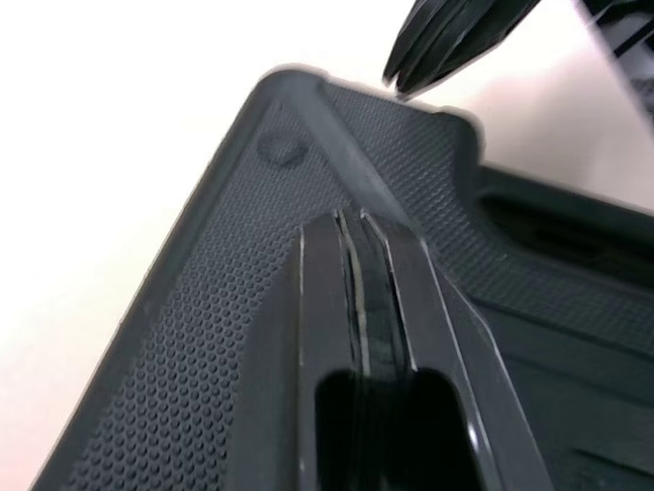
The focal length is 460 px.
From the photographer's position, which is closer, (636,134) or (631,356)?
(631,356)

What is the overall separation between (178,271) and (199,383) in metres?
0.026

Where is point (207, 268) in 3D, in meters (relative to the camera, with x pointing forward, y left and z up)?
(0.102, 0.027, -0.005)

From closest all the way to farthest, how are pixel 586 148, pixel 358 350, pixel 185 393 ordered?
1. pixel 358 350
2. pixel 185 393
3. pixel 586 148

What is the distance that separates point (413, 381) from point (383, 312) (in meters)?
0.010

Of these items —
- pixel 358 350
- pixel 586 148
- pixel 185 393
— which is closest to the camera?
pixel 358 350

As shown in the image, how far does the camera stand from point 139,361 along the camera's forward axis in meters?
0.094

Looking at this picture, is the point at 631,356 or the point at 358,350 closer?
the point at 358,350

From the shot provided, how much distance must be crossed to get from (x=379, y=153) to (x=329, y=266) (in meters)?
0.063

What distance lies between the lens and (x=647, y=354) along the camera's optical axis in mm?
93

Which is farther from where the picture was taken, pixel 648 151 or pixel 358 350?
pixel 648 151

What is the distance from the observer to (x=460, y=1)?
0.422 feet

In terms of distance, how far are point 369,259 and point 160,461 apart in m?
0.055

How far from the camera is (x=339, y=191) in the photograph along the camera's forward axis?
11.4 centimetres

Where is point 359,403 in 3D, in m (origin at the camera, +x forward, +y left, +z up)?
(0.059, -0.004, -0.020)

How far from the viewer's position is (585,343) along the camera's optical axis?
9.4cm

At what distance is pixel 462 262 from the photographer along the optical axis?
0.102m

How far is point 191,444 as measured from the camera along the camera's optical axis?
8.6 cm

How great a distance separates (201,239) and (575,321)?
0.085 m

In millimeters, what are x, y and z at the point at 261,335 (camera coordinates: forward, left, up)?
(62, 9, -12)

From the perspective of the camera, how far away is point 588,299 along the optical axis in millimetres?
100

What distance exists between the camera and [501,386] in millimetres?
56
